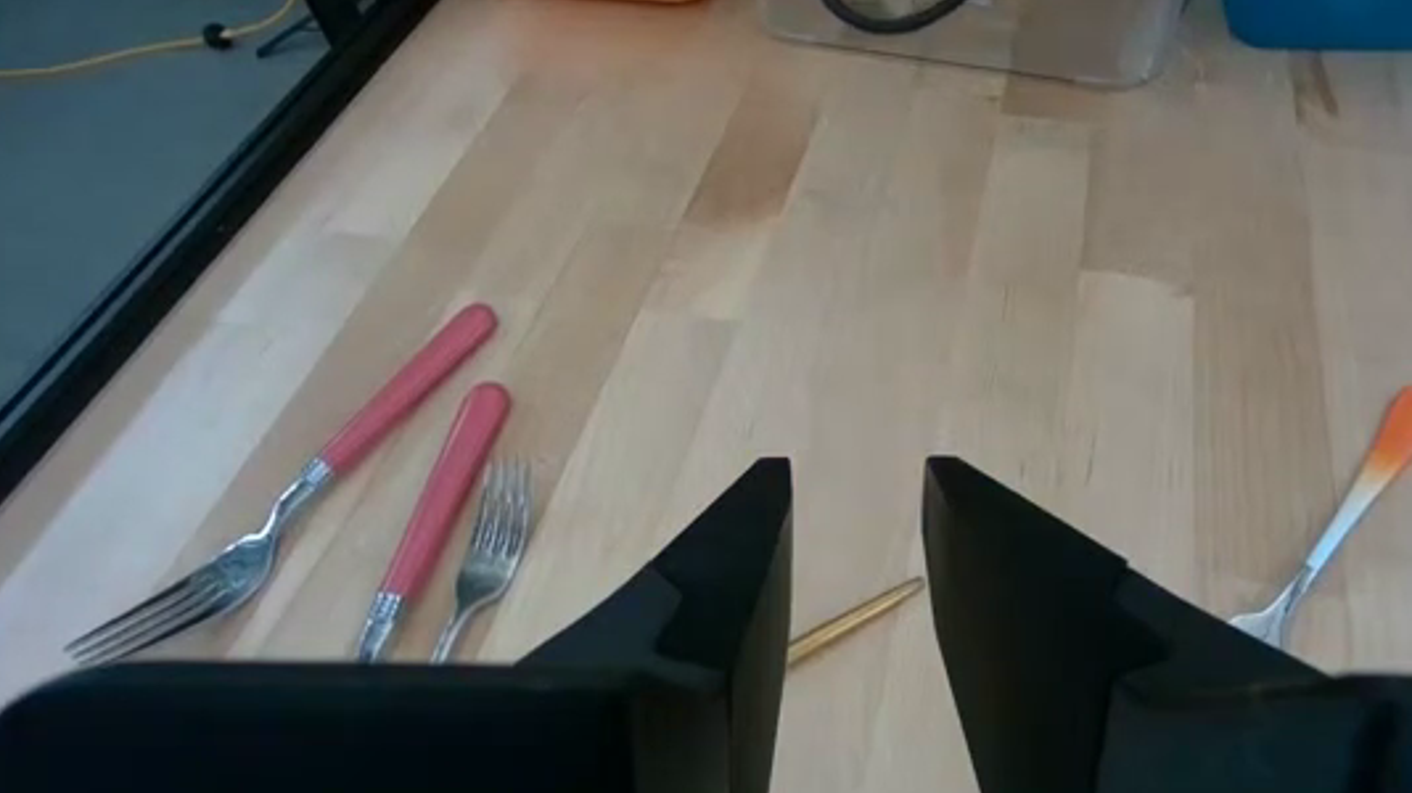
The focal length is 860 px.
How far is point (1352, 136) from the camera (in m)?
0.403
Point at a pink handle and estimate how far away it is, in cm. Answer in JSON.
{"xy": [469, 329], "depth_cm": 38.6}
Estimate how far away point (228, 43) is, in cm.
226.9
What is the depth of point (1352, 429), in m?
0.313
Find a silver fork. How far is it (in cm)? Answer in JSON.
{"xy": [506, 503], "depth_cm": 33.7}
